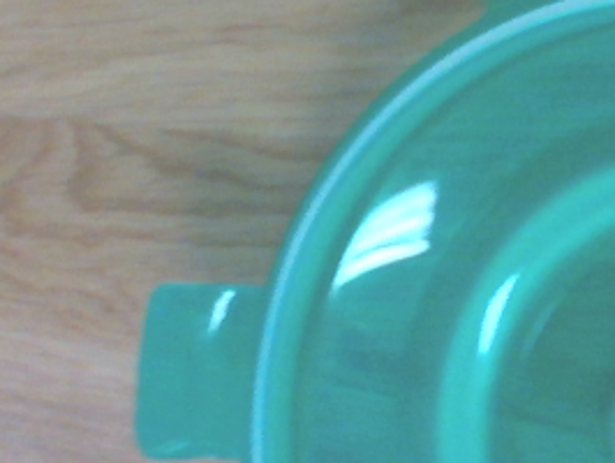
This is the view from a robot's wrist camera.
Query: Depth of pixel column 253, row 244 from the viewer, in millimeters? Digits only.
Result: 307
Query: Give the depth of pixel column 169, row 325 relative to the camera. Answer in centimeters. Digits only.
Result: 27.5
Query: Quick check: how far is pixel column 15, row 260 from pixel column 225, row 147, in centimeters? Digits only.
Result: 6.8
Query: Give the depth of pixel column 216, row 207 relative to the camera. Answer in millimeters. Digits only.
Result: 312
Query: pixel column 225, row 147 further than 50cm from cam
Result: no
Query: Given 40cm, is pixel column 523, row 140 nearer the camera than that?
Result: yes
